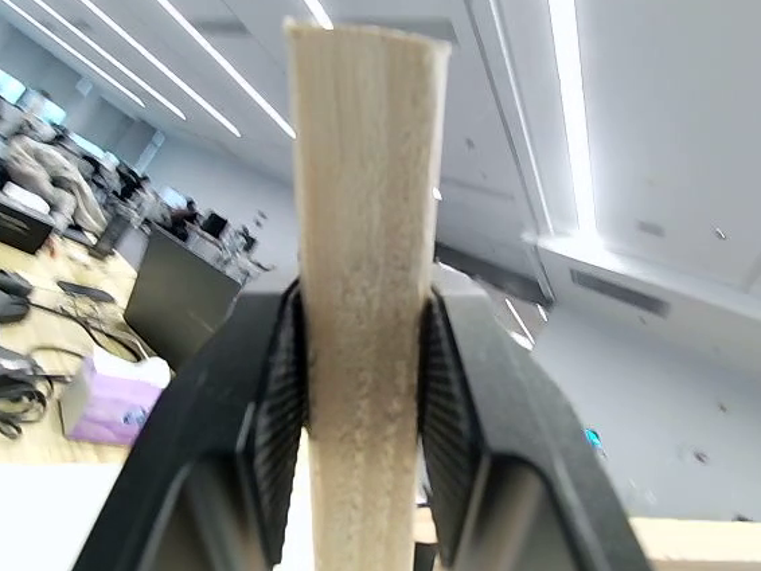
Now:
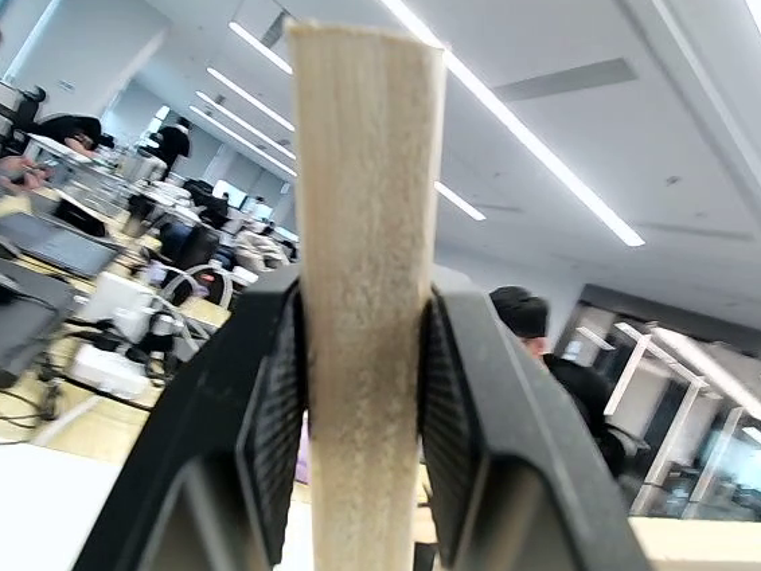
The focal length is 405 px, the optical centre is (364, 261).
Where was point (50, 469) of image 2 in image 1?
out of view
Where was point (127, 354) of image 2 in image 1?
out of view
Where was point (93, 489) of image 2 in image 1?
out of view
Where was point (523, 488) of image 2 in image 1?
on the gripper
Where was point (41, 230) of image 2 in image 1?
out of view
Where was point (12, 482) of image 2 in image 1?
out of view
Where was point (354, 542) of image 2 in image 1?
moved
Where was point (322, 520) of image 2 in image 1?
on the gripper
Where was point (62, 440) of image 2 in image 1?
out of view
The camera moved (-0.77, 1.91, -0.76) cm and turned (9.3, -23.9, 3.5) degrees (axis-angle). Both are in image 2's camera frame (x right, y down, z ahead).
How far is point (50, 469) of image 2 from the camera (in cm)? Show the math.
Same point in image 1: out of view, so can't triangulate
Depth ≈ 35.5 cm
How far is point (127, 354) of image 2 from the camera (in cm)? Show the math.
Same point in image 1: out of view, so can't triangulate
Depth ≈ 57.5 cm
